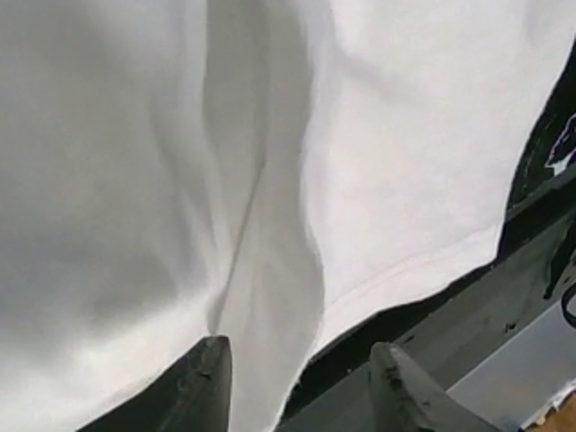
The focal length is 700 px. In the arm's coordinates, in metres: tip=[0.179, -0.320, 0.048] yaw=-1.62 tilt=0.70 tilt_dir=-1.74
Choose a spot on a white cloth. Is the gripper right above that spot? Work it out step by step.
White cloth: at (96, 96)
Where the gripper would land: (214, 259)
Error right in the image ≈ -0.015 m
Error up in the image ≈ 0.056 m
Image right, in the arm's axes = (cos(yaw), sin(yaw)) = (cos(-1.62), sin(-1.62)) = (-0.049, -0.999)
Image up, in the arm's axes = (-sin(yaw), cos(yaw)) = (0.999, -0.049)
Move = error right · image right + error up · image up = -0.015 · (-0.049, -0.999) + 0.056 · (0.999, -0.049) = (0.057, 0.012) m
New position = tip + move = (0.179, -0.320) + (0.057, 0.012) = (0.236, -0.308) m
Length of the move = √(0.057² + 0.012²) = 0.058 m
Lined up (within 0.02 m)? 0.058 ≥ 0.02, so no
